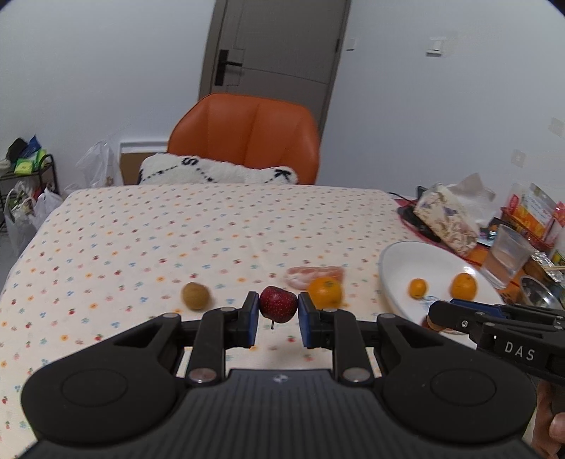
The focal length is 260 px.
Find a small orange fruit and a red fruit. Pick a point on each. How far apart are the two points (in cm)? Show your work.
Small orange fruit: at (463, 286), depth ≈ 28.8 cm
Red fruit: at (277, 303), depth ≈ 14.7 cm
Gap in the image plane ≈ 25.2 cm
Depth gap = 28.8 - 14.7 = 14.1 cm
Total distance = sqrt(gap in the image plane^2 + depth gap^2) = sqrt(25.2^2 + 14.1^2) = 28.9 cm
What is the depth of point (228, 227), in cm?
37.1
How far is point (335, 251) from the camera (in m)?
0.369
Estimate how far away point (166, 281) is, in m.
0.261
